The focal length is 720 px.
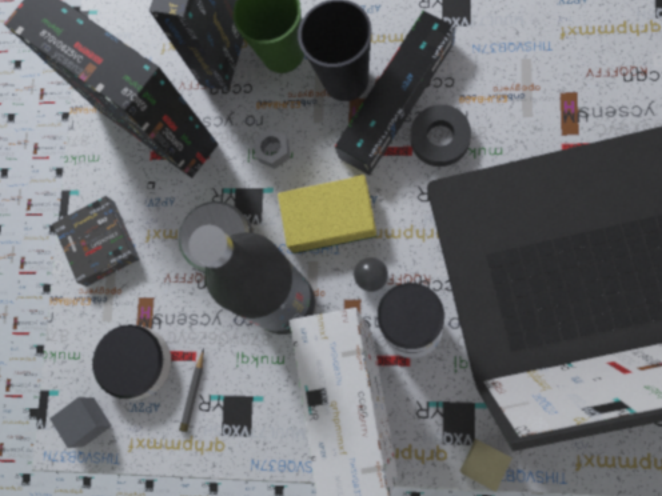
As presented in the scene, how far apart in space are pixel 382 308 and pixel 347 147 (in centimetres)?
21.8

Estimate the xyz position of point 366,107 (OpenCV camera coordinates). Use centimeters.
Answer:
(4.1, -16.3, 83.1)

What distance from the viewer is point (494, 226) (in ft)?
2.662

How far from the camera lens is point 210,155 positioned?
34.92 inches

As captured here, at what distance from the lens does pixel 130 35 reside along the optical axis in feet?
3.086

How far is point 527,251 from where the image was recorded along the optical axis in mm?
799

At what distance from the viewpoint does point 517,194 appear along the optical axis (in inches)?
32.14

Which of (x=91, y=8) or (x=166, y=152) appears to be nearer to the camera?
(x=166, y=152)

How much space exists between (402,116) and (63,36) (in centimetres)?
37.7

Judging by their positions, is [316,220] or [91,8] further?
[91,8]

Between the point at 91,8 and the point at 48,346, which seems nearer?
the point at 48,346

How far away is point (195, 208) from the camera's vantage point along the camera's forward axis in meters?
0.839

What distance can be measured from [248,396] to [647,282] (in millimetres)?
459

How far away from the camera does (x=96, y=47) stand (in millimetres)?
704

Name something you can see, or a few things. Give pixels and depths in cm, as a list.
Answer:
- can (131, 362): 80.6 cm
- cup (338, 43): 85.6 cm
- box (112, 79): 69.4 cm

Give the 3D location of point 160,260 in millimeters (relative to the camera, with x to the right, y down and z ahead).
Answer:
(-206, 15, 866)

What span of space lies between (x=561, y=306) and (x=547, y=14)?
358 millimetres

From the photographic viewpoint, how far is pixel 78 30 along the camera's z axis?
71.1cm
